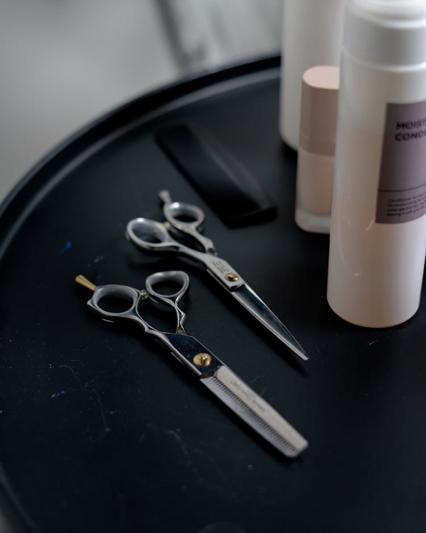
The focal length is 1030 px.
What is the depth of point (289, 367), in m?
0.53
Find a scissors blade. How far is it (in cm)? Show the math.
Location: (254, 411)
Edge pixels: (210, 375), (301, 451)
Size in pixels = √((301 - 210)² + (451 - 375)²) = 119 px
Physical size ≈ 5.7 cm
Depth = focal length · physical size / size in pixels = 1030 · 5.7 / 119 = 49.3 cm
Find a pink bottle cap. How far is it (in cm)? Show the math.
Location: (319, 110)
Edge pixels: (317, 153), (321, 66)
Size in pixels = √((321 - 317)² + (153 - 66)²) = 87 px
Physical size ≈ 4.8 cm
Depth = focal length · physical size / size in pixels = 1030 · 4.8 / 87 = 56.8 cm
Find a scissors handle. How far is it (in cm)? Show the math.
Location: (157, 238)
Edge pixels: (127, 225), (202, 258)
Size in pixels = √((202 - 127)² + (258 - 225)²) = 82 px
Physical size ≈ 4.7 cm
Depth = focal length · physical size / size in pixels = 1030 · 4.7 / 82 = 59.0 cm
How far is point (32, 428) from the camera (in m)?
0.50
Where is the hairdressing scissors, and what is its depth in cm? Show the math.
Location: (198, 357)
Edge pixels: (79, 275), (300, 451)
Size in pixels = √((300 - 79)² + (451 - 275)²) = 283 px
Physical size ≈ 14.1 cm
Depth = focal length · physical size / size in pixels = 1030 · 14.1 / 283 = 51.3 cm
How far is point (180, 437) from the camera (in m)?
0.50
